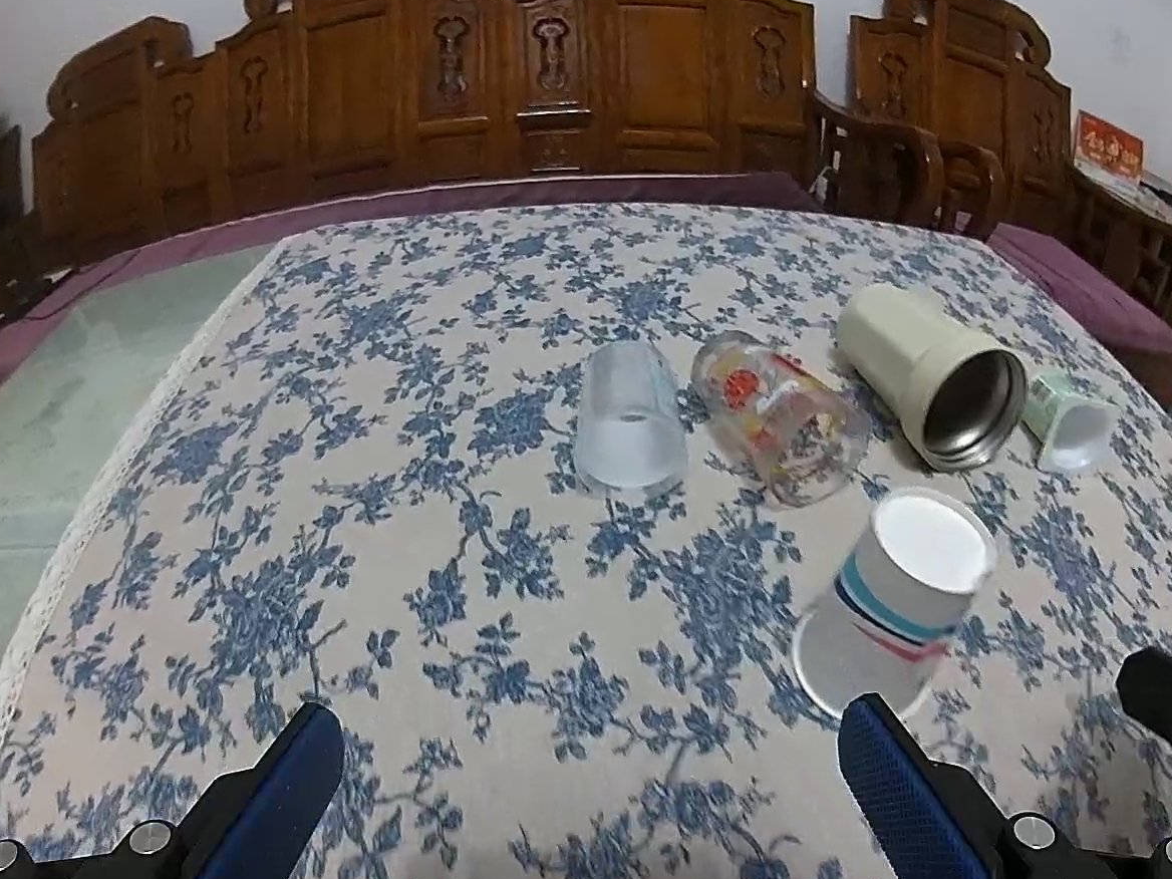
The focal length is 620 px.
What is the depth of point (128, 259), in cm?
108.9
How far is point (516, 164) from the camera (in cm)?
118.3
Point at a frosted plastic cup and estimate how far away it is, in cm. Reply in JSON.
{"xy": [630, 453], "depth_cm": 32.1}
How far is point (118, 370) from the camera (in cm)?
47.6
